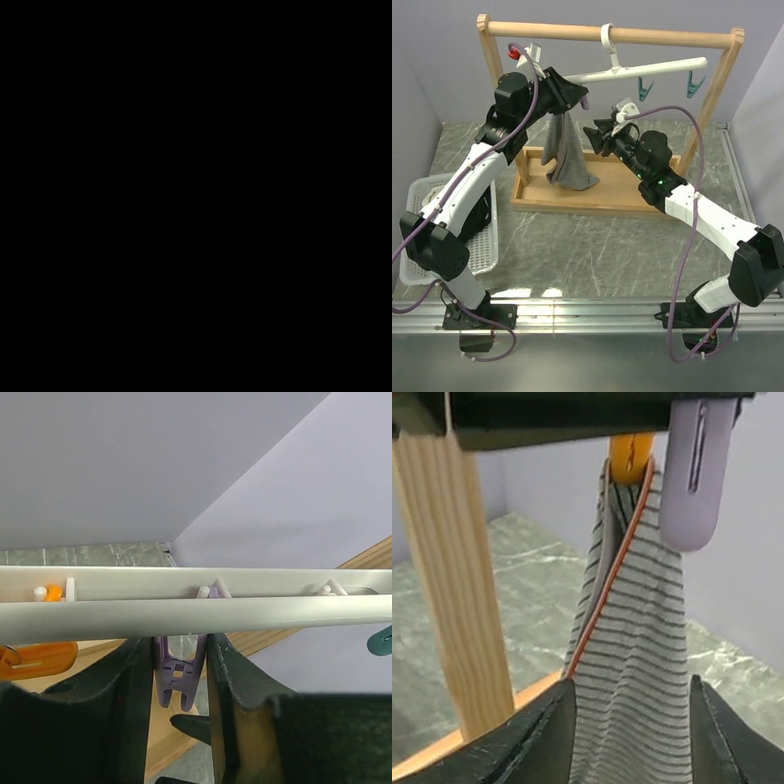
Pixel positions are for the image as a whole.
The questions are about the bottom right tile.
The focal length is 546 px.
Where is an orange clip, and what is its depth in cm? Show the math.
Location: (632, 450)
Opposite edges: (608, 459), (647, 459)
Size in pixels = 647 - 608 = 39 px
Physical size ~ 1.5 cm
Depth = focal length * physical size / size in pixels = 546 * 1.5 / 39 = 21.0 cm
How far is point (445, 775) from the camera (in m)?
0.08
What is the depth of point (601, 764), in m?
0.31
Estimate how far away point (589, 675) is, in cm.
26.3
